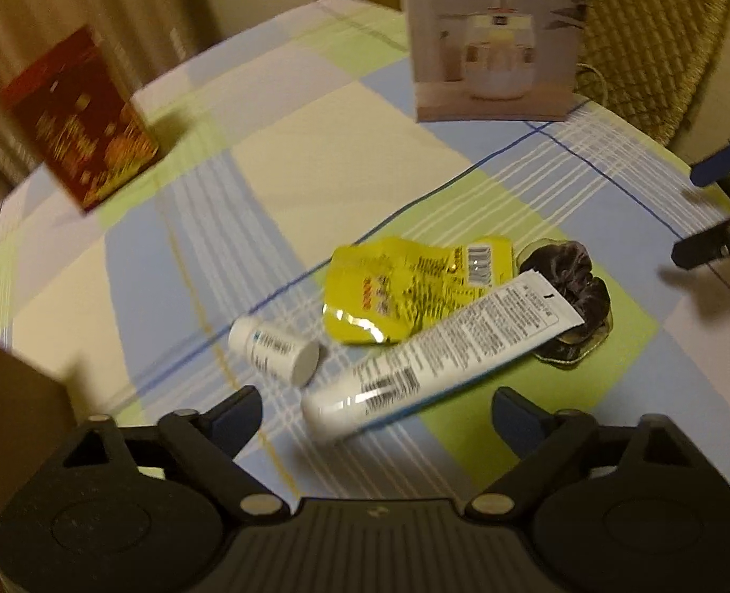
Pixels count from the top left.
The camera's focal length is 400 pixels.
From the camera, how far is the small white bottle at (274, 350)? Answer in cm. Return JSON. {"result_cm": 19.2}
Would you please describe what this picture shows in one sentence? A black two-fingered gripper is held over a cloth-covered table with a white tube, a small white bottle, a shiny yellow pouch, a dark gathered fabric item and some boxes on it.
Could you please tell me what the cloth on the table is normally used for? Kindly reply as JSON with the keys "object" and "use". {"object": "tablecloth", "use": "covering and protecting a table"}
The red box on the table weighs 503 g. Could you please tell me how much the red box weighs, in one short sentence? The red box weighs 503 g.
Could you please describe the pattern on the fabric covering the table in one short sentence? It has large blue, green and cream checks crossed by thin lines.
